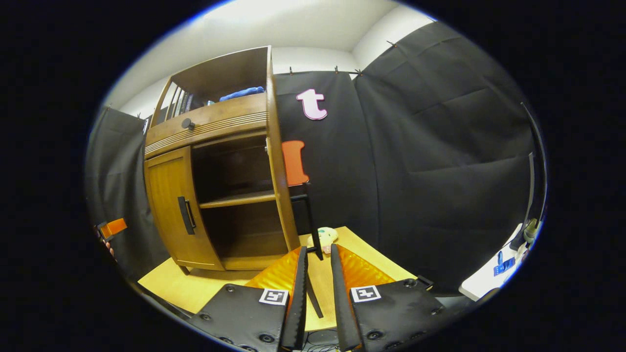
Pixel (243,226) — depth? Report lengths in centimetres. Roughly 76.6 centimetres.
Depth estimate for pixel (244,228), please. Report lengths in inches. Roughly 30.2 inches.
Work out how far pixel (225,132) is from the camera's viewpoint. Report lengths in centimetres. Roughly 41.6 centimetres.
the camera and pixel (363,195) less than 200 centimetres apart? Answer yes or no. Yes.
